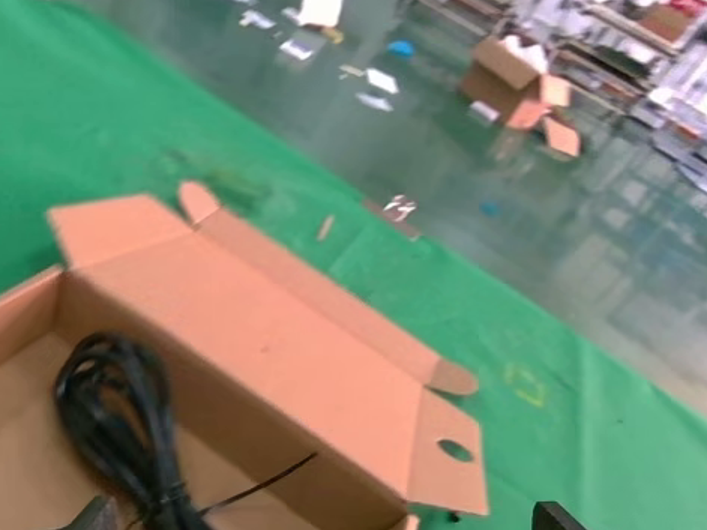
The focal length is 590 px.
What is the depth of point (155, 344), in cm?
34.3
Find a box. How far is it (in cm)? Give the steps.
Location: (499, 80)
Edge pixels: (472, 65), (548, 110)
Apparent size = √((548 - 472)² + (110 - 65)²) = 88 px
Real size ≈ 63.0 cm
Distance = focal length · real size / apparent size = 590 · 63.0 / 88 = 422.4 cm
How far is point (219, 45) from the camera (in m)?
3.190
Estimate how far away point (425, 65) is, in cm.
462.2
